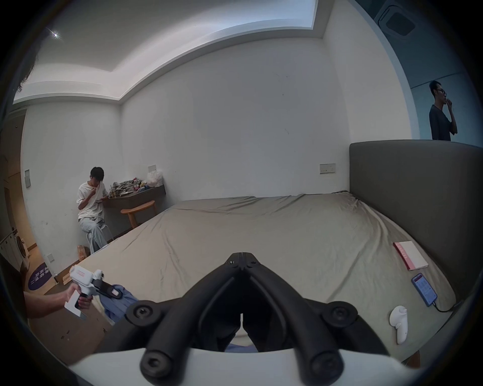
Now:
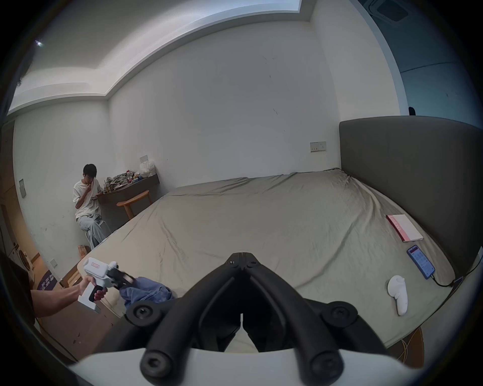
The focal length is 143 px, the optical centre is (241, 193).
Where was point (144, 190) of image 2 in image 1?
[149, 200]
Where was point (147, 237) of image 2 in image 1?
[149, 251]
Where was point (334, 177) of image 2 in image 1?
[342, 200]
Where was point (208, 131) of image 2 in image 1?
[218, 147]
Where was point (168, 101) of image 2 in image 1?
[180, 113]
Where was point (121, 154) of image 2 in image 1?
[129, 161]
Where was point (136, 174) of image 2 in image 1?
[143, 183]
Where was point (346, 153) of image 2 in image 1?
[355, 175]
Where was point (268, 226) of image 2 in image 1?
[275, 251]
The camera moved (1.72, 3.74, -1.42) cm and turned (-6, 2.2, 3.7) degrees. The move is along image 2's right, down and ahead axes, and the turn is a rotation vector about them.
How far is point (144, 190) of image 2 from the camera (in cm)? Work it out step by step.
Same point in image 1: (149, 200)
Lens distortion: too large to triangulate
Depth ≈ 150.7 cm
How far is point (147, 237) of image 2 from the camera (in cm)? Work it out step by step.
Same point in image 1: (149, 251)
Lens distortion: too large to triangulate
Depth ≈ 72.8 cm
